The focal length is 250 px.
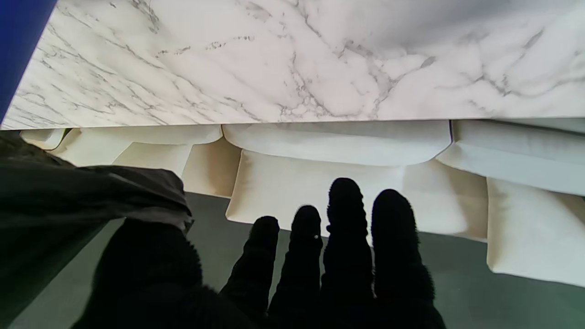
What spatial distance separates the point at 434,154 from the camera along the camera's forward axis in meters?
0.42

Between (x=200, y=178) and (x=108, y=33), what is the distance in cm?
30.6

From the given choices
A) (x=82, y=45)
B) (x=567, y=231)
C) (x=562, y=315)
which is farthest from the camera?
(x=567, y=231)

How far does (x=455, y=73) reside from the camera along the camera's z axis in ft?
0.74

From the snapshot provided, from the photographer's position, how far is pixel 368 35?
0.672ft

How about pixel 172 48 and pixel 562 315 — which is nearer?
pixel 172 48

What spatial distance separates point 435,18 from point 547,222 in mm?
369

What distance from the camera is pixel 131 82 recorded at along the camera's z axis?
12.78 inches

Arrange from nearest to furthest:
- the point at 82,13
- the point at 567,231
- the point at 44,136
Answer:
the point at 82,13 < the point at 567,231 < the point at 44,136

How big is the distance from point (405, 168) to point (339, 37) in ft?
0.96

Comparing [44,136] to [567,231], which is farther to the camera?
[44,136]

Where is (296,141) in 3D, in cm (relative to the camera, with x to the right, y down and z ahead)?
(1.8, -6.0, 45.4)

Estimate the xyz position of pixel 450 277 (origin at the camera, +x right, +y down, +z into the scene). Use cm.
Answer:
(23.3, 14.6, 35.3)

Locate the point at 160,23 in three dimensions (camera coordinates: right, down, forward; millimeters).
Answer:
(-117, -140, 228)

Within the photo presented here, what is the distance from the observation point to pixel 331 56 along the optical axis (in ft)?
0.76

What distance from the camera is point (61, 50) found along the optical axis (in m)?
0.28

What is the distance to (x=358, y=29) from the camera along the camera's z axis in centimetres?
20.2

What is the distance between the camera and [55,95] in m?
0.39

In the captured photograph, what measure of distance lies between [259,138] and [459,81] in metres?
0.32

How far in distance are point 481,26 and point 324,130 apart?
27.0 cm

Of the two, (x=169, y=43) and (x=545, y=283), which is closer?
(x=169, y=43)

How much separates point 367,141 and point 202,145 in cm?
34.7

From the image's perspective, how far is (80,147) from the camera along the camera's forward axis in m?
0.62
